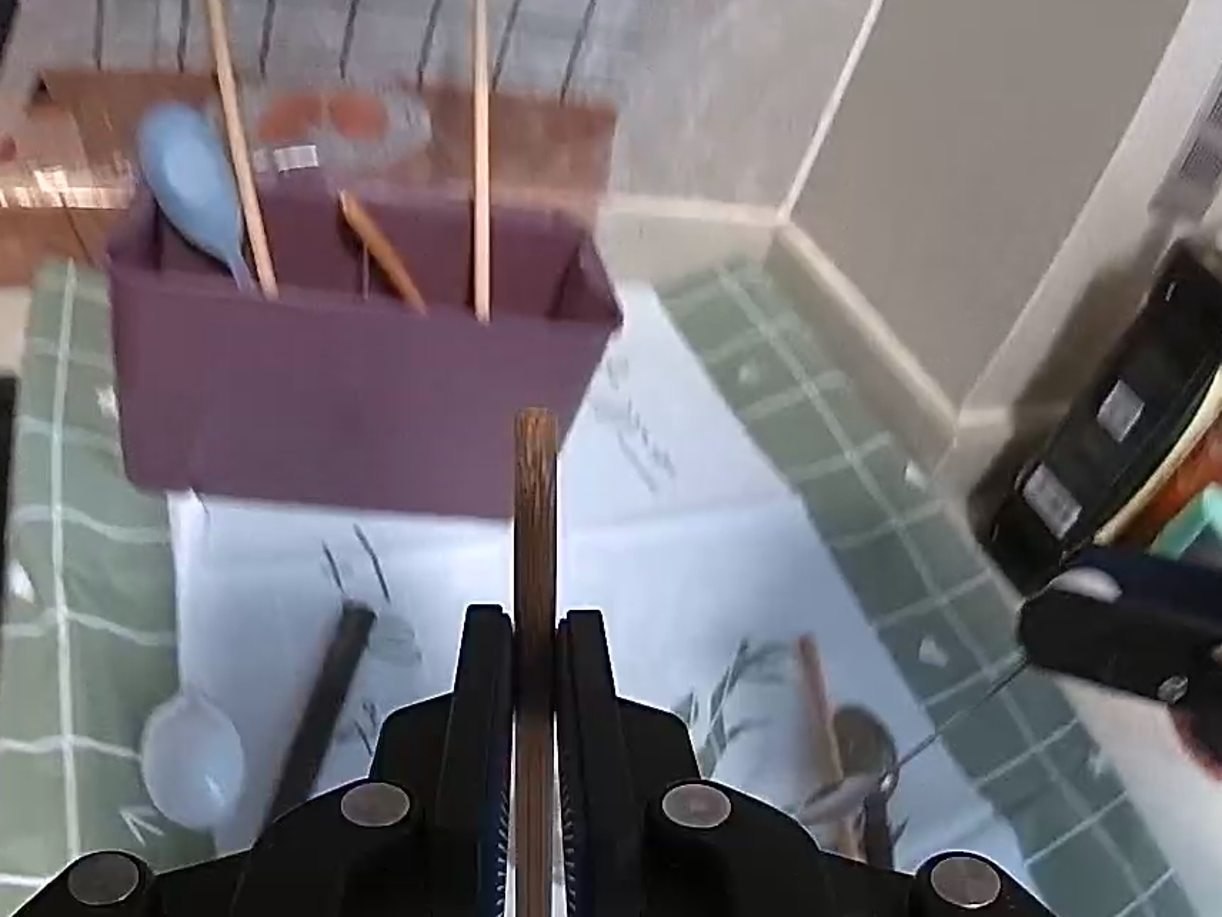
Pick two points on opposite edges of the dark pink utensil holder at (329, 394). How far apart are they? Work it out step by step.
True size ~ 17.6 cm
Edges: (113, 329), (595, 367)
Size in pixels = sqrt((595 - 113)**2 + (367 - 329)**2) = 483 px
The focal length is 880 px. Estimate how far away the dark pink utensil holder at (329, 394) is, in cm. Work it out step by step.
Distance from the camera = focal length * true size / size in pixels = 880 * 17.6 / 483 = 32.1 cm
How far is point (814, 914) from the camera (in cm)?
6.0
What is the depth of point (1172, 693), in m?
0.12
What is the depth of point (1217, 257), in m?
0.32
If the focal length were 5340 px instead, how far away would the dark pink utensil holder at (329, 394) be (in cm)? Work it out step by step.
Distance from the camera = focal length * true size / size in pixels = 5340 * 17.6 / 483 = 194.6 cm
